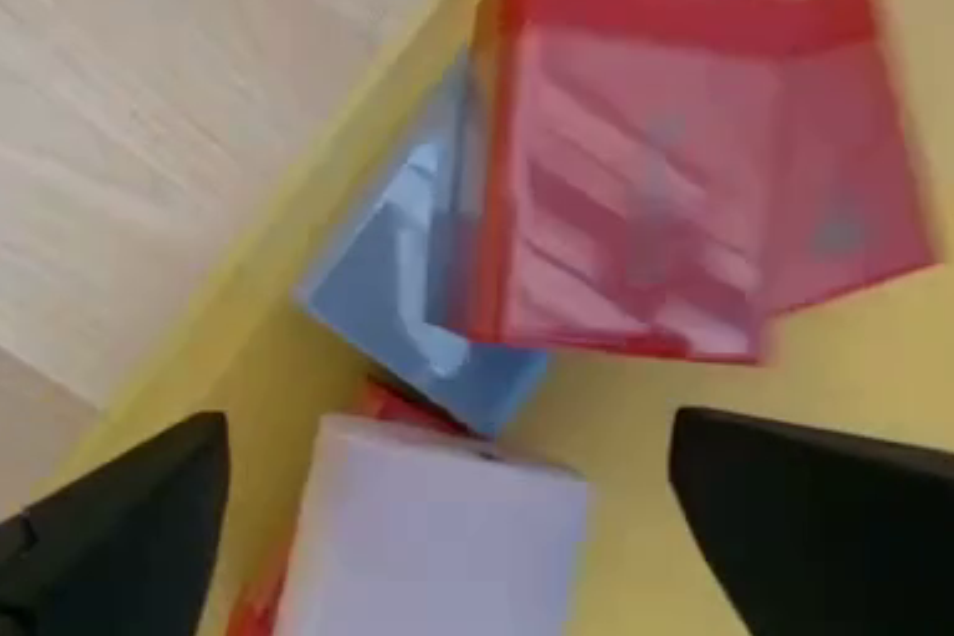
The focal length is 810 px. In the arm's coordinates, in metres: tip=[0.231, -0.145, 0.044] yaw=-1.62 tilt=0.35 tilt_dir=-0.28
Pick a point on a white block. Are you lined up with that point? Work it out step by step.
White block: pixel (426, 587)
Going straight down, the gripper lands at: (447, 433)
Offset right in the picture ≈ -0.004 m
Offset up in the picture ≈ -0.020 m
Picture right, in the arm's axes = (cos(yaw), sin(yaw)) = (cos(-1.62), sin(-1.62)) = (-0.049, -0.999)
Picture up, in the arm's axes = (-sin(yaw), cos(yaw)) = (0.999, -0.049)
Move = offset right × picture right + offset up × picture up = -0.004 × (-0.049, -0.999) + (-0.020) × (0.999, -0.049) = (-0.020, 0.005) m
New position = tip + move = (0.231, -0.145) + (-0.020, 0.005) = (0.211, -0.140) m
Distance to move = √((-0.020)² + 0.005²) = 0.021 m
Lined up (within 0.02 m)? 0.021 ≥ 0.02, so no
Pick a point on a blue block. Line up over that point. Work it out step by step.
Blue block: pixel (401, 291)
Going straight down, the gripper lands at: (447, 433)
Offset right in the picture ≈ -0.006 m
Offset up in the picture ≈ 0.022 m
Picture right, in the arm's axes = (cos(yaw), sin(yaw)) = (cos(-1.62), sin(-1.62)) = (-0.049, -0.999)
Picture up, in the arm's axes = (-sin(yaw), cos(yaw)) = (0.999, -0.049)
Move = offset right × picture right + offset up × picture up = -0.006 × (-0.049, -0.999) + 0.022 × (0.999, -0.049) = (0.022, 0.005) m
New position = tip + move = (0.231, -0.145) + (0.022, 0.005) = (0.253, -0.140) m
Distance to move = √(0.022² + 0.005²) = 0.023 m
Lined up already (within 0.02 m)? 0.023 ≥ 0.02, so no
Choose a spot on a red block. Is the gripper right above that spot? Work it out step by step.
Red block: pixel (674, 162)
Going straight down, the gripper lands at: (447, 433)
Offset right in the picture ≈ 0.030 m
Offset up in the picture ≈ 0.040 m
Picture right, in the arm's axes = (cos(yaw), sin(yaw)) = (cos(-1.62), sin(-1.62)) = (-0.049, -0.999)
Picture up, in the arm's axes = (-sin(yaw), cos(yaw)) = (0.999, -0.049)
Move = offset right × picture right + offset up × picture up = 0.030 × (-0.049, -0.999) + 0.040 × (0.999, -0.049) = (0.038, -0.032) m
New position = tip + move = (0.231, -0.145) + (0.038, -0.032) = (0.269, -0.177) m
Distance to move = √(0.038² + (-0.032)²) = 0.050 m
Lined up (within 0.02 m)? 0.050 ≥ 0.02, so no
